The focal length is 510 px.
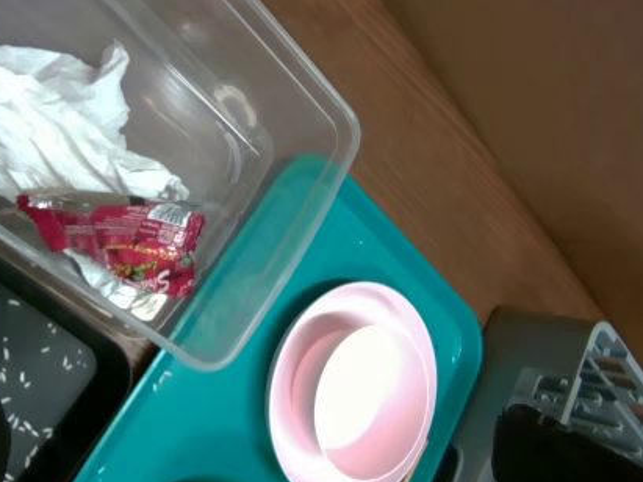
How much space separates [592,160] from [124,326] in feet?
1.555

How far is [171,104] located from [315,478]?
306mm

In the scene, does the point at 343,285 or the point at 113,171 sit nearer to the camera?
the point at 113,171

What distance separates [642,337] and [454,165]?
0.393m

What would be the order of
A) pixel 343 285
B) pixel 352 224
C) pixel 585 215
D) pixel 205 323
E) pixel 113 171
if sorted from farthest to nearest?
pixel 585 215
pixel 352 224
pixel 343 285
pixel 205 323
pixel 113 171

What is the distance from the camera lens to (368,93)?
48.3 cm

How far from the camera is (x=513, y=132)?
1.841ft

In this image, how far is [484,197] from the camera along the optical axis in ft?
1.928

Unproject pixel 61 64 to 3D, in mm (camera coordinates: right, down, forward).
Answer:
(-158, -108, 291)

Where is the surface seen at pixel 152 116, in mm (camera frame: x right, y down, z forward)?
(-118, -87, 344)

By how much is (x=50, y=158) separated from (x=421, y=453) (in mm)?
408

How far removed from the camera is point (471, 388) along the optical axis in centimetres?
53.7

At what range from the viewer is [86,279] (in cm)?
30.0

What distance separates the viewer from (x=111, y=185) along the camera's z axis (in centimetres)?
27.6

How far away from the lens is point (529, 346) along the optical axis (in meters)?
0.537

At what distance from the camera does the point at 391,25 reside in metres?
0.505

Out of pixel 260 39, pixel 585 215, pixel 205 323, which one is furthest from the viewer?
pixel 585 215

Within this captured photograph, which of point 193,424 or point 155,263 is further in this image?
point 193,424

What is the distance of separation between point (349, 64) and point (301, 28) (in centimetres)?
5.8

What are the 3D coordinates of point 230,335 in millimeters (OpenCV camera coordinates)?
(-50, 51, 273)

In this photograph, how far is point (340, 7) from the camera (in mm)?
465

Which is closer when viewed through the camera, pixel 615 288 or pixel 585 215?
pixel 585 215

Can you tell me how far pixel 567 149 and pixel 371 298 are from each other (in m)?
0.267
